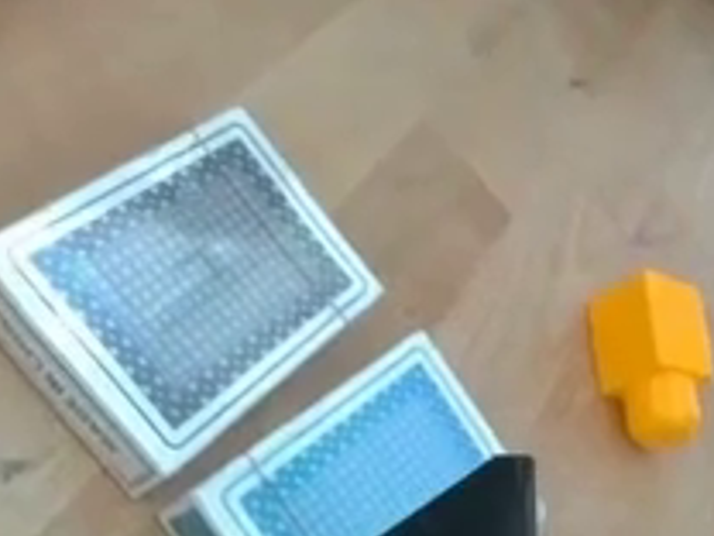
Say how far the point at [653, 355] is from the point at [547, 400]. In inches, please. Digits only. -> 1.6
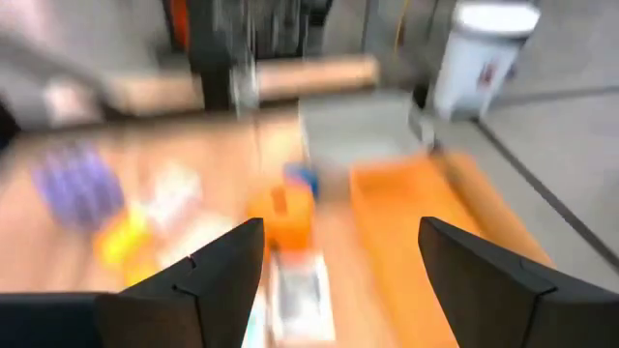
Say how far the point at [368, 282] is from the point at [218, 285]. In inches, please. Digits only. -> 14.1
